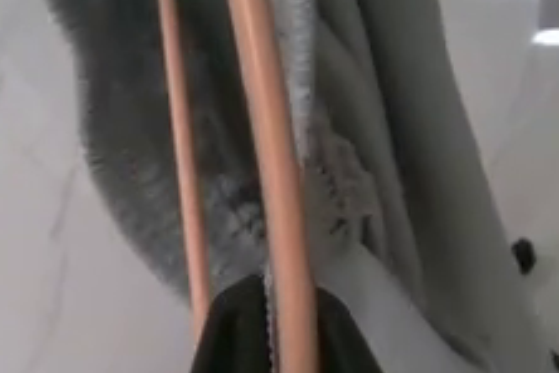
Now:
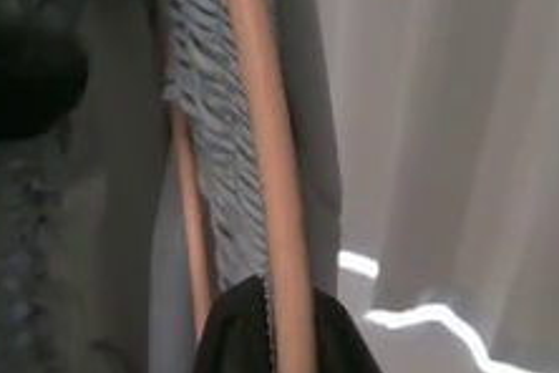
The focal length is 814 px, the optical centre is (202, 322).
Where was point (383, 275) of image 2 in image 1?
out of view
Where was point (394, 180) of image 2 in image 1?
out of view
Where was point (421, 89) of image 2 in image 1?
out of view
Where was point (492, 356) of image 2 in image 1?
out of view
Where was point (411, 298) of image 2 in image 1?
out of view
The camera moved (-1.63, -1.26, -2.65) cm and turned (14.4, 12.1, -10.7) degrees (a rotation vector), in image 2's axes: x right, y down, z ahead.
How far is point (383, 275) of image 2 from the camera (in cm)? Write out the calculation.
Same point in image 1: out of view, so can't triangulate
Depth by eye: about 157.8 cm
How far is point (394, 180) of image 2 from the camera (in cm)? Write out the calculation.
Same point in image 1: out of view, so can't triangulate
Depth by eye: about 144.8 cm
